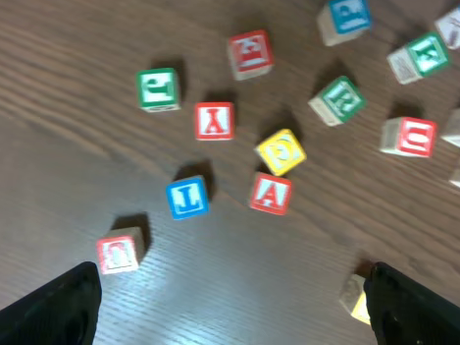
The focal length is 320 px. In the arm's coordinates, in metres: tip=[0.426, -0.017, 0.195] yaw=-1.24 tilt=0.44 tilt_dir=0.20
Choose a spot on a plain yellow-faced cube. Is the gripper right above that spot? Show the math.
Plain yellow-faced cube: pixel (280, 149)
Where the gripper would land: (215, 199)
Error right in the image ~ 0.053 m
Error up in the image ~ 0.045 m
Image right, in the arm's axes = (cos(yaw), sin(yaw)) = (cos(-1.24), sin(-1.24)) = (0.325, -0.946)
Image up, in the arm's axes = (-sin(yaw), cos(yaw)) = (0.946, 0.325)
Move = error right * image right + error up * image up = 0.053 * (0.325, -0.946) + 0.045 * (0.946, 0.325) = (0.060, -0.036) m
New position = tip + move = (0.426, -0.017) + (0.060, -0.036) = (0.486, -0.053) m
Distance to move = sqrt(0.060**2 + (-0.036)**2) = 0.070 m
Lined up (within 0.02 m)? 0.070 >= 0.02, so no
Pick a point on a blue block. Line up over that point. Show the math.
Blue block: pixel (187, 201)
Where the gripper would land: (215, 199)
Error right in the image ~ -0.024 m
Error up in the image ~ 0.002 m
Image right, in the arm's axes = (cos(yaw), sin(yaw)) = (cos(-1.24), sin(-1.24)) = (0.325, -0.946)
Image up, in the arm's axes = (-sin(yaw), cos(yaw)) = (0.946, 0.325)
Move = error right * image right + error up * image up = -0.024 * (0.325, -0.946) + 0.002 * (0.946, 0.325) = (-0.006, 0.023) m
New position = tip + move = (0.426, -0.017) + (-0.006, 0.023) = (0.420, 0.006) m
Distance to move = sqrt((-0.006)**2 + 0.023**2) = 0.024 m
Already lined up (within 0.02 m)? 0.024 >= 0.02, so no
